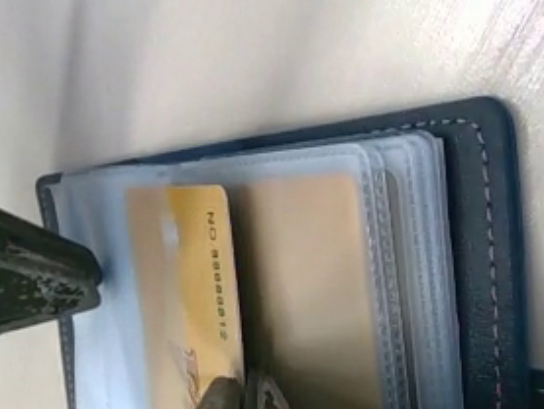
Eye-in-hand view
Distance of pixel [93, 284] relative to pixel [244, 307]? (Unit: centimetres) Number only. 6.3
What's the range from the camera to pixel [244, 307]? (Unit: centimetres) Number only. 15.3
Verify: pixel [93, 284] has smaller depth from the camera than pixel [311, 65]. no
I need the actual distance from pixel [311, 65] to pixel [142, 12], not the on-screen one. (Unit: centimetres) Number only. 5.8
